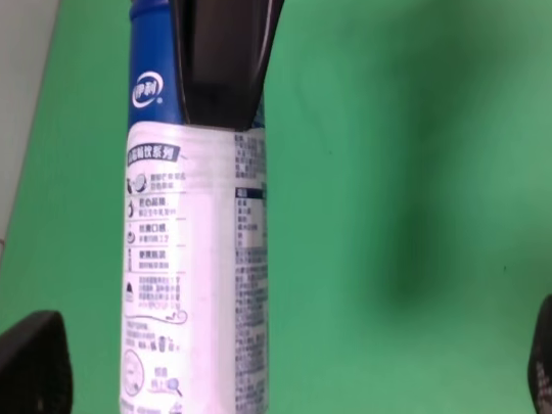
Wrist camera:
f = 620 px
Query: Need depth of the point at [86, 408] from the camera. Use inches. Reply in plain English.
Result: From the viewpoint of this photo, the point at [86, 408] is 17.9 inches away.
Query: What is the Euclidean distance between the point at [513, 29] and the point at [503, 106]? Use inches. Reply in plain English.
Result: As the crow flies, the point at [513, 29] to the point at [503, 106] is 2.1 inches.
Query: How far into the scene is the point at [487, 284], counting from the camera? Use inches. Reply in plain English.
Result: From the lens, the point at [487, 284] is about 13.6 inches away.
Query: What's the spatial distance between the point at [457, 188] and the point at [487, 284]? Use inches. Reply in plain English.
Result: From the point at [457, 188] to the point at [487, 284] it is 2.4 inches.
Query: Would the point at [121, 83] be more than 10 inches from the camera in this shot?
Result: yes
